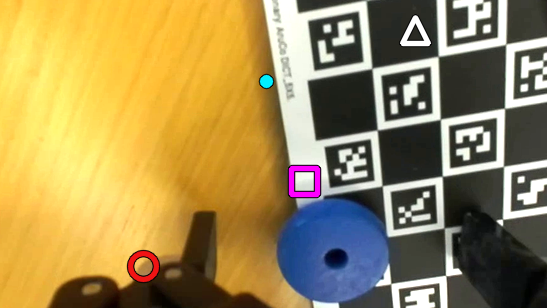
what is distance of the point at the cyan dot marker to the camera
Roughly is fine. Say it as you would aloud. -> one hundred forty-seven millimetres
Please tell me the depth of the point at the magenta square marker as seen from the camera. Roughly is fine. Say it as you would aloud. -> one hundred fifty-five millimetres
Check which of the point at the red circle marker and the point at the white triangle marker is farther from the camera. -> the point at the red circle marker
